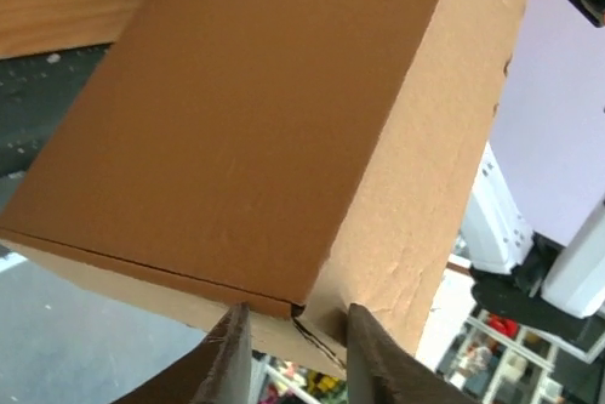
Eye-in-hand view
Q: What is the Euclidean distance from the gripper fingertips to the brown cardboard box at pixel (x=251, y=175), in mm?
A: 45 mm
